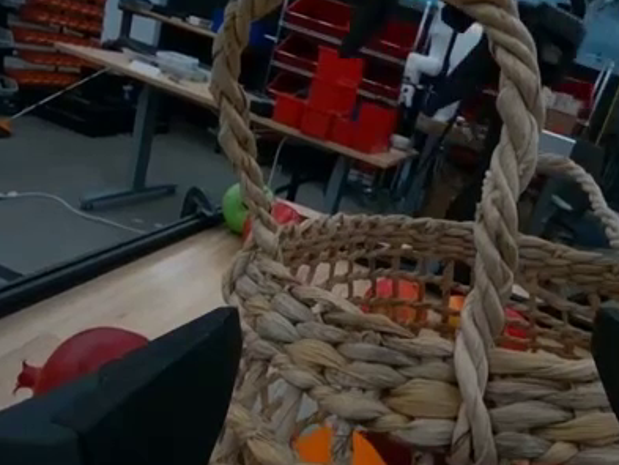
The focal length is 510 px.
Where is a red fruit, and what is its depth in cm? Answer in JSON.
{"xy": [96, 345], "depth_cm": 32.8}
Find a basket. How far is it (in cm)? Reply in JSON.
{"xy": [422, 375], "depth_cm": 13.9}
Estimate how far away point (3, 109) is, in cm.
392.1
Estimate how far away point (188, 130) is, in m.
4.79
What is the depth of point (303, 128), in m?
2.32
